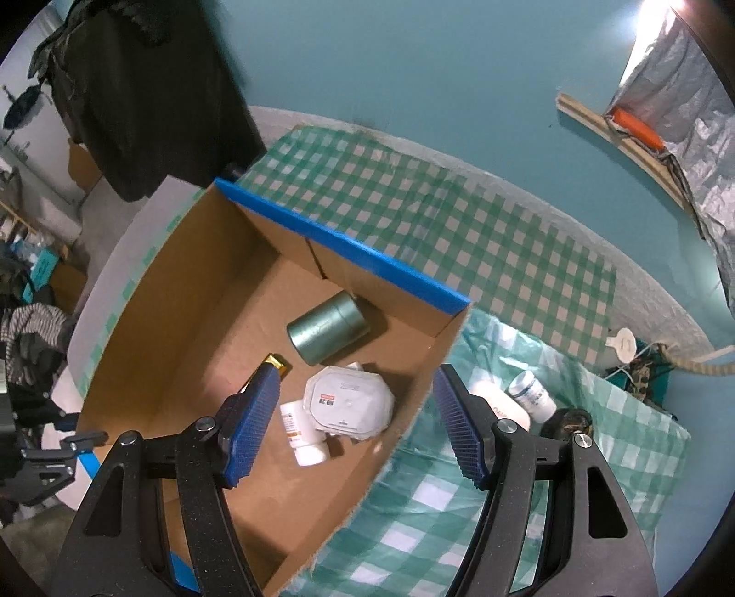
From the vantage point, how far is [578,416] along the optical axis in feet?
0.62

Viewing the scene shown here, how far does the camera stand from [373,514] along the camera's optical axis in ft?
0.68

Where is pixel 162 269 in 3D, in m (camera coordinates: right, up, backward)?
(-0.165, 0.023, -0.200)

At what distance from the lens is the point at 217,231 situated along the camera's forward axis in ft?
0.78

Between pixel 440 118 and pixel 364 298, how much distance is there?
59.1 cm

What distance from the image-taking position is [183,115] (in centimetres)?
67.9

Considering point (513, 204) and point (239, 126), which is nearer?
point (513, 204)

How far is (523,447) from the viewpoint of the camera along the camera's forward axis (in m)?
0.06

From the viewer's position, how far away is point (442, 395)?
0.10 m

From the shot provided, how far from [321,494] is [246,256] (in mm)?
260

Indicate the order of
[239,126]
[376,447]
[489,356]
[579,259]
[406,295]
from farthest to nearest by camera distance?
[239,126]
[579,259]
[489,356]
[376,447]
[406,295]

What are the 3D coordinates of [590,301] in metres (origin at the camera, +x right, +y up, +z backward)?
(0.621, -0.013, -0.562)

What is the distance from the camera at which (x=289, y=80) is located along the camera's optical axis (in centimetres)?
68.3

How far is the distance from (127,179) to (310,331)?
1017 mm

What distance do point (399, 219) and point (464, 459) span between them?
66.6 centimetres

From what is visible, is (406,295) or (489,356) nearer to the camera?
(406,295)

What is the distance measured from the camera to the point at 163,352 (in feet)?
0.78

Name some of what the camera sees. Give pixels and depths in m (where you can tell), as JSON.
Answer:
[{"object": "green checked cloth", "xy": [460, 230], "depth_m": 0.658}, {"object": "white oval case", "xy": [494, 400]}]
